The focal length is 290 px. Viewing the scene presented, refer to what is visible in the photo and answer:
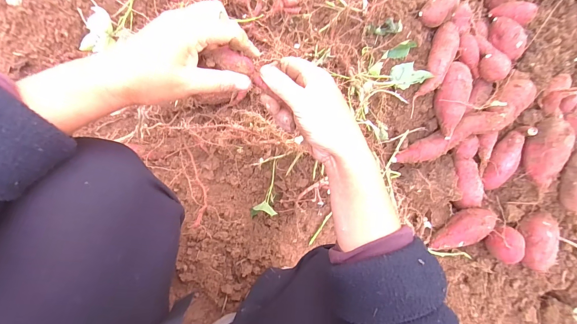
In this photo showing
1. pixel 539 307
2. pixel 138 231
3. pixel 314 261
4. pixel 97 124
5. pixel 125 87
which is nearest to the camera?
pixel 125 87

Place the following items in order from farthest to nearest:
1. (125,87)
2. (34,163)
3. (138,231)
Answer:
1. (138,231)
2. (125,87)
3. (34,163)

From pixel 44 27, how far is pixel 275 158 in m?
0.54

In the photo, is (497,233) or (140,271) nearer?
(140,271)

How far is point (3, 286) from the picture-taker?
0.779 feet

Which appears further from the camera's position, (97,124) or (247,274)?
(247,274)

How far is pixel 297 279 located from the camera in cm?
40.9

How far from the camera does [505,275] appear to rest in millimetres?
739

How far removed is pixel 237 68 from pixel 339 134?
0.12m

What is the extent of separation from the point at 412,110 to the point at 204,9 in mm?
574

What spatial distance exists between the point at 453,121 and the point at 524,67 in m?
0.26

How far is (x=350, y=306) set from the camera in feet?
0.95

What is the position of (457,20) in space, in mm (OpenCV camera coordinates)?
(398, -337, 689)

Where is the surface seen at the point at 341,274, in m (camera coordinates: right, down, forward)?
(0.053, 0.113, 0.296)

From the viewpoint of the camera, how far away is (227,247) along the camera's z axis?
635 mm

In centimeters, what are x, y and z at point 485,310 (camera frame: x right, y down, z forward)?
(48.5, 36.6, 73.8)

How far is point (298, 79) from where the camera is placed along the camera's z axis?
0.30 metres

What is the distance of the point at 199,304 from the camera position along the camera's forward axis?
65.9 centimetres

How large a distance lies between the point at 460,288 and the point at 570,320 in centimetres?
30.3

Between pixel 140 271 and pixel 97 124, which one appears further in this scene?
pixel 97 124

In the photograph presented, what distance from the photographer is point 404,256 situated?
0.28m

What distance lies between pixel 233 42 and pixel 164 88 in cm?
7.4

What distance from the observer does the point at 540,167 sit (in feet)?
2.29
